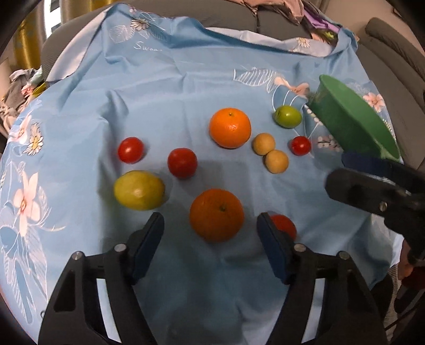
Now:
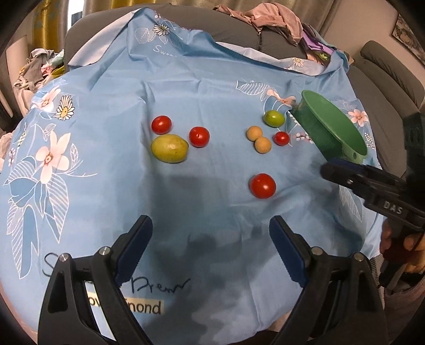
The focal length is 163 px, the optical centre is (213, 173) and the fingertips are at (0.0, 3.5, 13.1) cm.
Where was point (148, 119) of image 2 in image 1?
[113, 145]
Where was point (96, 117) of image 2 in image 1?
[61, 148]
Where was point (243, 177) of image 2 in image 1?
[251, 216]
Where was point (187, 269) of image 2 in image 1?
out of view
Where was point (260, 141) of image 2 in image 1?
[273, 156]
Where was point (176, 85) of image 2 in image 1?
[153, 87]
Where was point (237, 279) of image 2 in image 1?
out of view
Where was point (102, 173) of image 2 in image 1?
[68, 226]
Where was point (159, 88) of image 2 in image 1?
[132, 95]
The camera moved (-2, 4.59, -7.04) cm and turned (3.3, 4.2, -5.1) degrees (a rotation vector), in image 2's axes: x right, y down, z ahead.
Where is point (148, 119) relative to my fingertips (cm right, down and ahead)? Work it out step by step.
Same point in image 1: (113, 145)
Lens distortion: too large to triangulate
Estimated depth ≈ 21.4 cm
Right of the camera ≈ -9.3 cm
Down from the camera ≈ -7.8 cm
From the fingertips = (right, down, depth) - fingertips = (-9.3, -7.8, 21.4) - (0.0, 3.5, 13.1) = (-9.3, -11.3, 8.3) cm
Between the fingers? no
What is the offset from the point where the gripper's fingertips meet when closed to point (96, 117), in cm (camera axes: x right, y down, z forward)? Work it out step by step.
Same point in image 1: (61, 148)
Lens distortion: too large to triangulate
Estimated depth ≈ 20.1 cm
Right of the camera ≈ -18.7 cm
Down from the camera ≈ -9.0 cm
From the fingertips = (right, down, depth) - fingertips = (-18.7, -9.0, 20.1) - (0.0, 3.5, 13.1) = (-18.7, -12.5, 7.0) cm
Between the fingers? no
